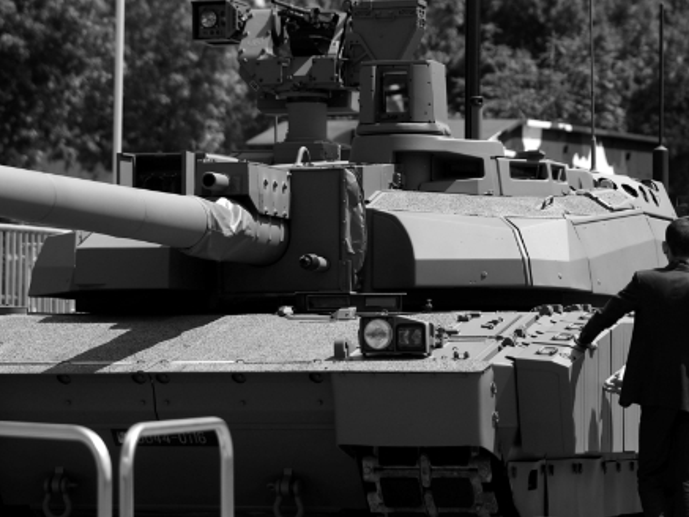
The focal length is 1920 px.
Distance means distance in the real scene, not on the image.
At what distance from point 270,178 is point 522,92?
28.2 m

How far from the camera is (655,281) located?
9.56 metres

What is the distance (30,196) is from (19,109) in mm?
28827

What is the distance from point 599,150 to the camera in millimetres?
29529

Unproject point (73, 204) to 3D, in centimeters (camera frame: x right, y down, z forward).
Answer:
(-115, -23, 813)

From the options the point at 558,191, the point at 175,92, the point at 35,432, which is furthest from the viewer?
the point at 175,92

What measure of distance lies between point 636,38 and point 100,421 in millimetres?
35233

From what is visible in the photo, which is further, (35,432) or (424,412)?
(424,412)

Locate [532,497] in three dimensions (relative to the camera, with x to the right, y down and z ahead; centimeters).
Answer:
(92, 117, 941)

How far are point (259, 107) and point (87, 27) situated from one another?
79.2ft

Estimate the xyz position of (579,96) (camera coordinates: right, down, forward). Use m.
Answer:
(4.69, -3.23, 38.28)

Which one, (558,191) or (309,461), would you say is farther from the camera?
(558,191)

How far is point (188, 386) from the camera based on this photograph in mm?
9395

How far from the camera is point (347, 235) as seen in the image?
1045 cm

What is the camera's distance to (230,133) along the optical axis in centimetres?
4302

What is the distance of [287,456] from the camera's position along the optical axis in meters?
9.56

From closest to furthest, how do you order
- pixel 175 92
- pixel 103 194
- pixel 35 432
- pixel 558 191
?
pixel 35 432 → pixel 103 194 → pixel 558 191 → pixel 175 92

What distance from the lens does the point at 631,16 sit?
4481 cm

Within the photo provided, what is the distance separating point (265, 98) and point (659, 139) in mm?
2710

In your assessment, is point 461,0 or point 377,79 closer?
point 377,79

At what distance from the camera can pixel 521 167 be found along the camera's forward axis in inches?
464

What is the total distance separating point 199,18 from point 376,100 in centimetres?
135

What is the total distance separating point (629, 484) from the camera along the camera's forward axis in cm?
1087
